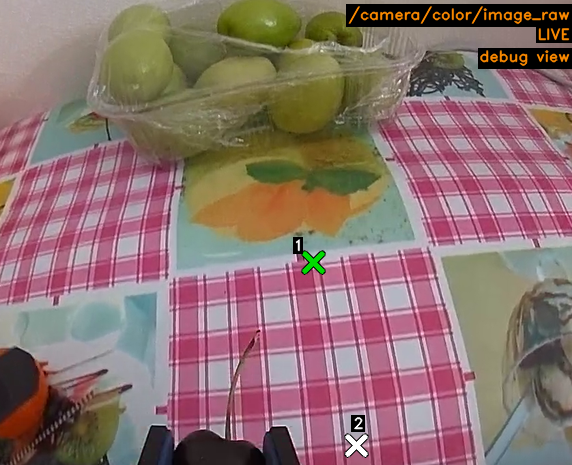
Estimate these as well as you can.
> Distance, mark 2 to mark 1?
Best guess: 3.3 inches.
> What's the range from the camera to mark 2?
Mark 2 sits about 5.6 inches away.
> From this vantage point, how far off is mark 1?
Roughly 7.5 inches.
